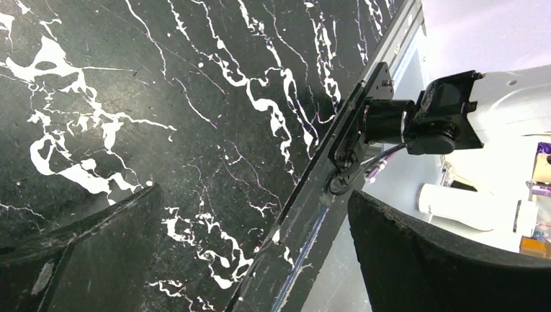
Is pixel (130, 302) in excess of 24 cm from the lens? No
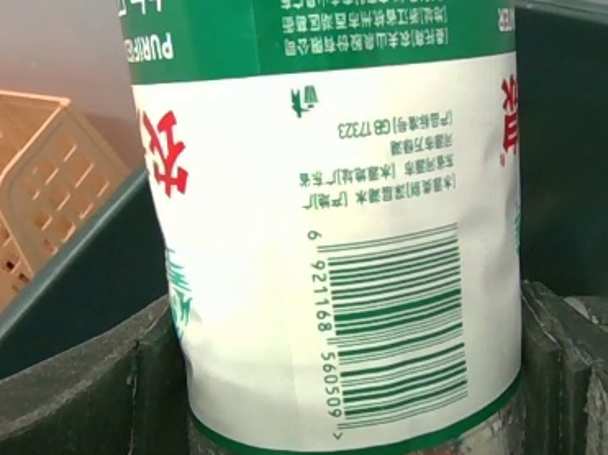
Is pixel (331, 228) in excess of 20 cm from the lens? No
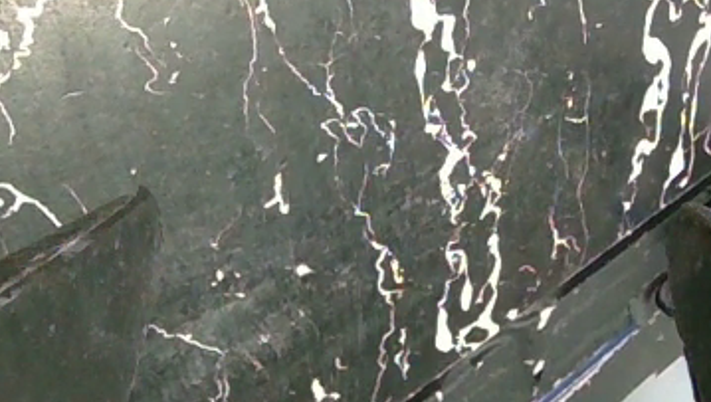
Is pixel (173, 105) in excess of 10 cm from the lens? Yes
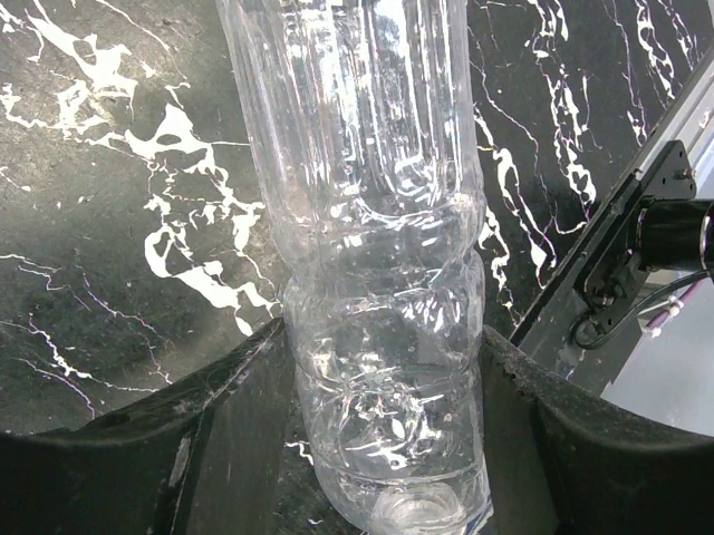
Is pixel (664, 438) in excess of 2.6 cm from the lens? Yes
